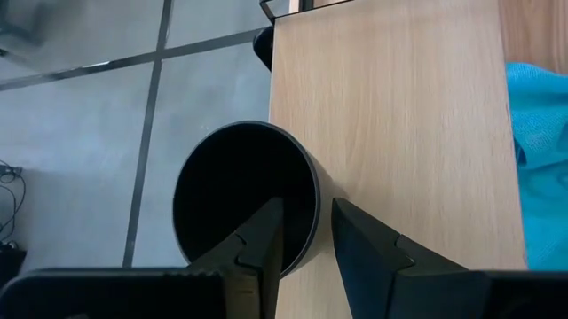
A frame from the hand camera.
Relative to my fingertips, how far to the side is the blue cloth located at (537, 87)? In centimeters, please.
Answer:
25.7 cm to the right
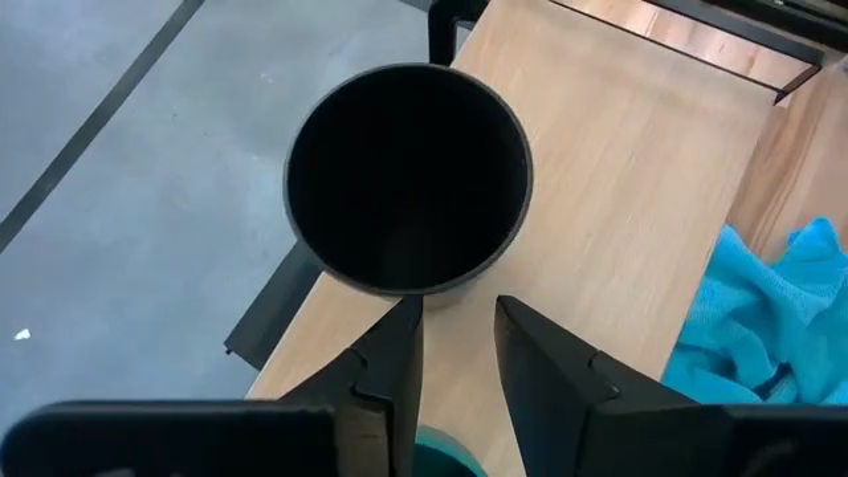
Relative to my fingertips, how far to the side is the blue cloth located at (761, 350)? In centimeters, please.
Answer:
26.1 cm to the right
